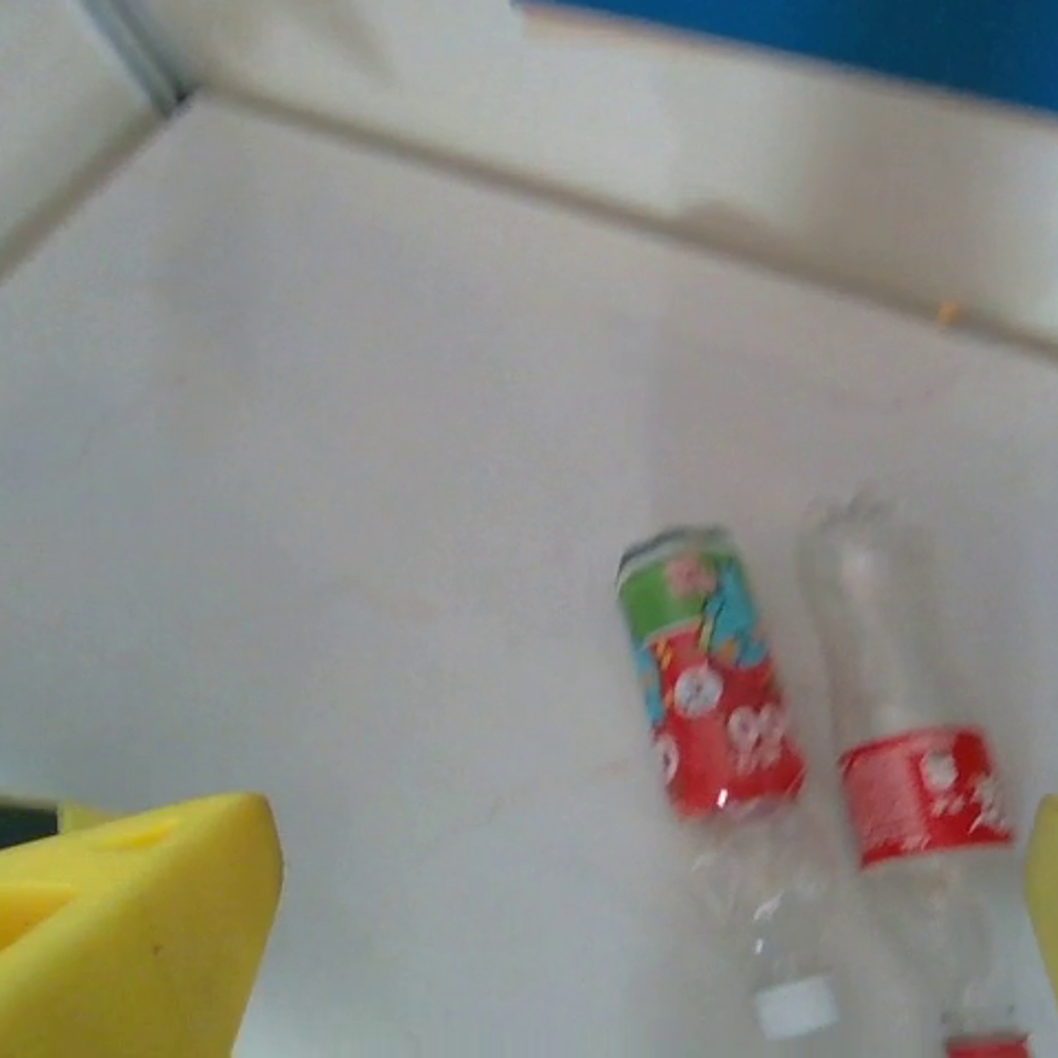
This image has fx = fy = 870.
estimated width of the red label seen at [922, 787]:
0.056 m
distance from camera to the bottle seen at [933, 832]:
0.323 m
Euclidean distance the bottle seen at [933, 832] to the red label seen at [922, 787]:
0.016 m
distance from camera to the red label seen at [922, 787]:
0.331 m
